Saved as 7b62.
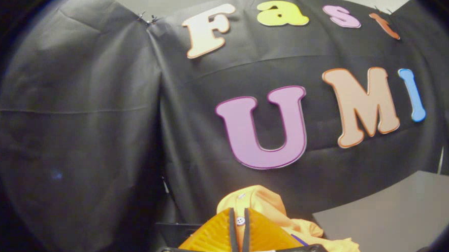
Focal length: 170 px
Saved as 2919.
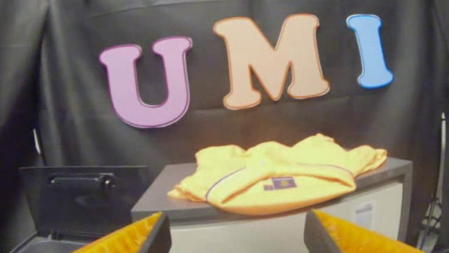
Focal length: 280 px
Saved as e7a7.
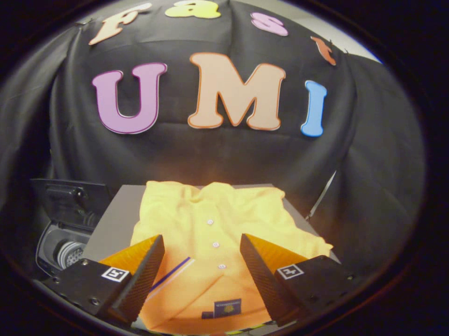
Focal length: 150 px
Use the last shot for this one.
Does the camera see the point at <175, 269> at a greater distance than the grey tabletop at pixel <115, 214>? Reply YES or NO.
NO
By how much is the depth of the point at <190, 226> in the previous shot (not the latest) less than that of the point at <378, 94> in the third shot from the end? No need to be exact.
9 cm
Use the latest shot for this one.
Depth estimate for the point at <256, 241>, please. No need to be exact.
Approx. 13 cm
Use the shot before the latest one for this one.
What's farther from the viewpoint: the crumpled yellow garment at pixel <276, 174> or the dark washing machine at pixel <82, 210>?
The dark washing machine
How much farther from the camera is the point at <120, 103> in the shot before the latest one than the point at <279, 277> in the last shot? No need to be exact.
75 cm
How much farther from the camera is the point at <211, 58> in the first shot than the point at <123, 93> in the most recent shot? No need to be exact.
23 cm
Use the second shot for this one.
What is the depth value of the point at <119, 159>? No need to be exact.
Approx. 84 cm
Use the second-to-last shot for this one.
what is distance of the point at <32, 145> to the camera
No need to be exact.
Approx. 73 cm
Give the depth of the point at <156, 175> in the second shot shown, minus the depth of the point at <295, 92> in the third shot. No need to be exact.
35 cm
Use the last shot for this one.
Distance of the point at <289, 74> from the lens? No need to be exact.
Approx. 45 cm
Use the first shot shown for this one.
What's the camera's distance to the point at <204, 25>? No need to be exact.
Approx. 62 cm
